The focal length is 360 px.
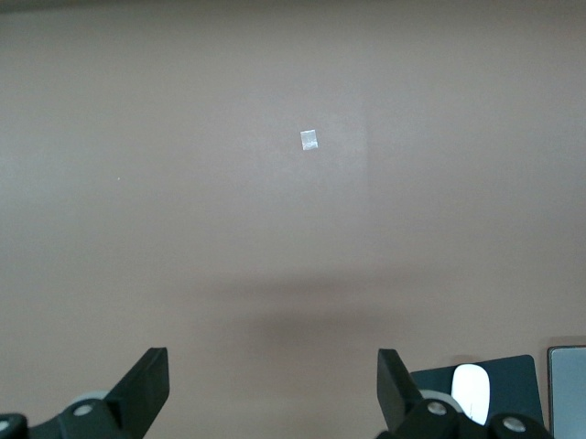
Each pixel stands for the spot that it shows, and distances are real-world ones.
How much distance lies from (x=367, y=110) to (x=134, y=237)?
439 millimetres

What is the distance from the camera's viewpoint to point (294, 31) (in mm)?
557

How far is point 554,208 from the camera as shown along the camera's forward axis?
0.56 metres

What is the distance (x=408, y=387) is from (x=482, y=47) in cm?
59.3

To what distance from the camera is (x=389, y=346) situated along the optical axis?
586 millimetres

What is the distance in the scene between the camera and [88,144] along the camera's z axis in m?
0.59

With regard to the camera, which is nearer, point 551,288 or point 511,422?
point 511,422

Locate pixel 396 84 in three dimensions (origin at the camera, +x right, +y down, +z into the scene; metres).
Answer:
(0.157, -0.218, 0.555)

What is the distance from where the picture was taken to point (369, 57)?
0.55 meters

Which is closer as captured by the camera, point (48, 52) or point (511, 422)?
point (511, 422)

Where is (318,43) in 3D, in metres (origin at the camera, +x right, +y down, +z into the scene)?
(0.035, -0.284, 0.557)

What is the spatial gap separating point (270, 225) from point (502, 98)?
415mm

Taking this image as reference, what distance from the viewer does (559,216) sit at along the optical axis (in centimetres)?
55.6

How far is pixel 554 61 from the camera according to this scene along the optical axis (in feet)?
1.77

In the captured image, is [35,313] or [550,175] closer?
[550,175]

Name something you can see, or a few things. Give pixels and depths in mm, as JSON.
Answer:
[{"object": "mouse", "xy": [470, 389], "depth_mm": 571}]

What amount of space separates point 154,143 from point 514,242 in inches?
23.85

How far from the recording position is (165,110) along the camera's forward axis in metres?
0.58
